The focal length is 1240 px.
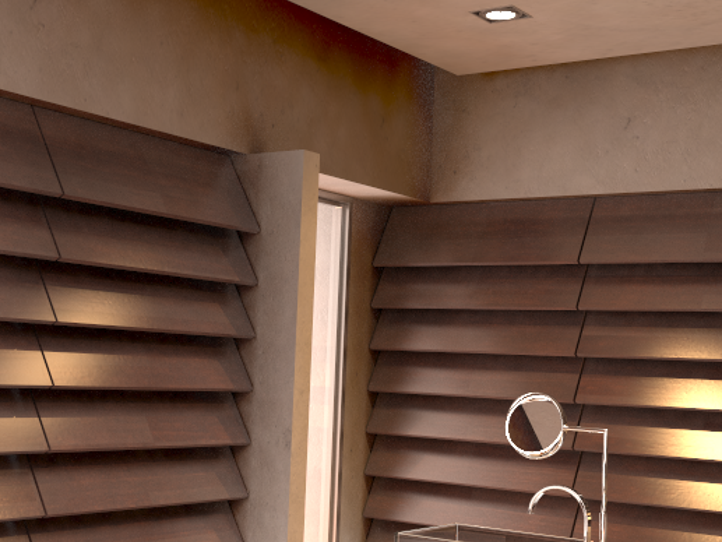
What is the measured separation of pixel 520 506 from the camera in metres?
5.28

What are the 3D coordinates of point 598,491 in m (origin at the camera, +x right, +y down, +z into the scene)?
(0.94, 0.88, 5.06)

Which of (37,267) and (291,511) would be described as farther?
(291,511)

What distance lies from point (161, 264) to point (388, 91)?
68.0 inches

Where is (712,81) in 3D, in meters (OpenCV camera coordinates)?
(1.36, -0.74, 5.03)

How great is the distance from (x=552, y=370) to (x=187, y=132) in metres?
1.95

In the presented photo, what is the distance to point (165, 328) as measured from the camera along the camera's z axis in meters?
4.00

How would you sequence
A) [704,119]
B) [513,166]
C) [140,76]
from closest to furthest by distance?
[140,76] → [704,119] → [513,166]

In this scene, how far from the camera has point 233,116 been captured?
445 cm

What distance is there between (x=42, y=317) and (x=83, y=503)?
23.4 inches

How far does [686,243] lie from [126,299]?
228cm

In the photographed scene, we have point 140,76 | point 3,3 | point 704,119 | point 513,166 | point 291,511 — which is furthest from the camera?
point 513,166

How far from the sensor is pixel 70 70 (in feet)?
12.3

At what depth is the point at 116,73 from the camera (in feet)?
12.9

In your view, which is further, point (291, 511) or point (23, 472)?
point (291, 511)

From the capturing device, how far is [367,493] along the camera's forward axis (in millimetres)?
5664

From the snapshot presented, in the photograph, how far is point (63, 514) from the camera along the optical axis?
361 cm

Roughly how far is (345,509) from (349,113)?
1.75m

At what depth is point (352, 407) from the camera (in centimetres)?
556

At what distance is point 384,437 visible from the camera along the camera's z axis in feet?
18.7

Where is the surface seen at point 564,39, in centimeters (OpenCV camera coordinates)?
(76, -86, 476)

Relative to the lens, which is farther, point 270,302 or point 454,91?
point 454,91

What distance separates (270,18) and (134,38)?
0.77m
